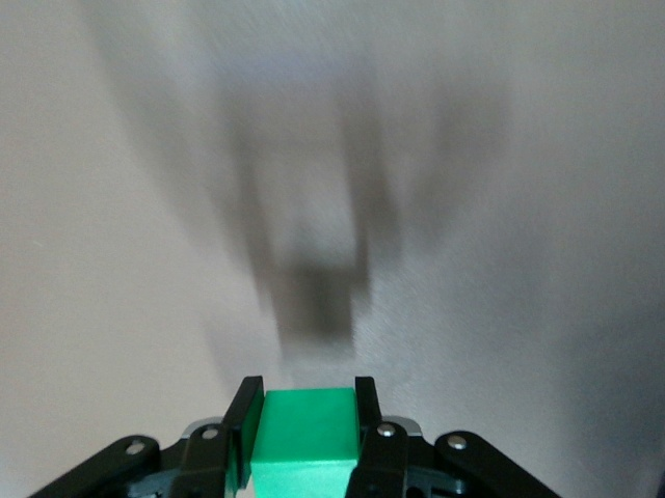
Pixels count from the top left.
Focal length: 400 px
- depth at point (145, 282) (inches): 7.0
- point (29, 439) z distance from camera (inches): 8.7
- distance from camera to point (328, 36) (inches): 5.3
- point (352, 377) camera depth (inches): 7.8
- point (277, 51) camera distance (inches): 5.4
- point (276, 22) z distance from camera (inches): 5.2
